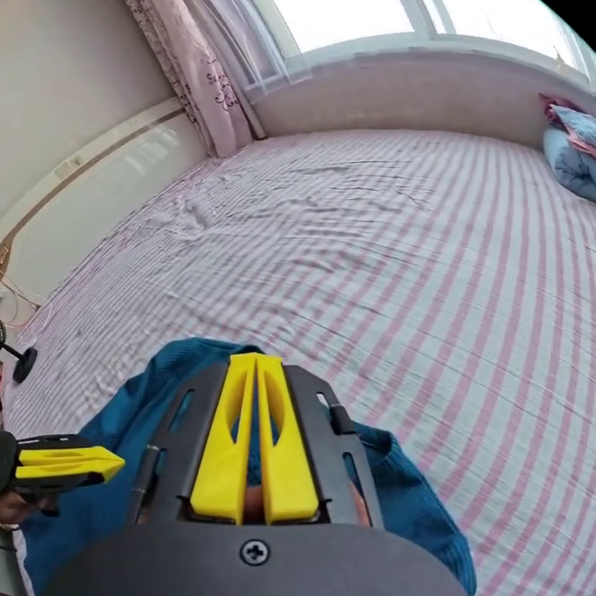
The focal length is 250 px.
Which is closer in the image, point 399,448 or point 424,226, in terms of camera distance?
point 399,448

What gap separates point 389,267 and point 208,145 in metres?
1.769

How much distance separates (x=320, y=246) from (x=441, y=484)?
1.494 ft

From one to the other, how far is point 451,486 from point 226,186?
48.13 inches

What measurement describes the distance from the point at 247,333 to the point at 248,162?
1.178m

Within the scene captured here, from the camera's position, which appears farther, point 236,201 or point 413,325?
point 236,201

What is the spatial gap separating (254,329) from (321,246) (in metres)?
0.227

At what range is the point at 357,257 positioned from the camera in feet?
1.552

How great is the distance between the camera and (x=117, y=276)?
84.9cm

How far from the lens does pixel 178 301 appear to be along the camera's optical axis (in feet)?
1.876

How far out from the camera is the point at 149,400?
36.5 cm

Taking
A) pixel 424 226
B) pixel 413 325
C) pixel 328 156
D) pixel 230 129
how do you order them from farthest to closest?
pixel 230 129 > pixel 328 156 > pixel 424 226 > pixel 413 325

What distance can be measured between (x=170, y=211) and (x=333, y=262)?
1.012 meters

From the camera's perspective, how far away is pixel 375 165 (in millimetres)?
770

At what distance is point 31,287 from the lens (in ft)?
3.121

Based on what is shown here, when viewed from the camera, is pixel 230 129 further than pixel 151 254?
Yes

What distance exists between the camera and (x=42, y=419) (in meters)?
0.432

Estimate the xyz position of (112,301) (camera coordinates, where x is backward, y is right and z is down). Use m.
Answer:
(-0.719, -0.627, -0.018)

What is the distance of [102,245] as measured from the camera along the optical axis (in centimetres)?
123.5

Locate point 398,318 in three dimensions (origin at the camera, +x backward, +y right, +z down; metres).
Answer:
(-0.359, 0.147, 0.025)

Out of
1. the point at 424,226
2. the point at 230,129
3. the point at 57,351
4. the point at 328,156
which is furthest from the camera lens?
the point at 230,129

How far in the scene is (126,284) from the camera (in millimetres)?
770

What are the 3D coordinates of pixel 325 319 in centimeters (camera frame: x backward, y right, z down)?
(-39.5, 4.3, 3.2)
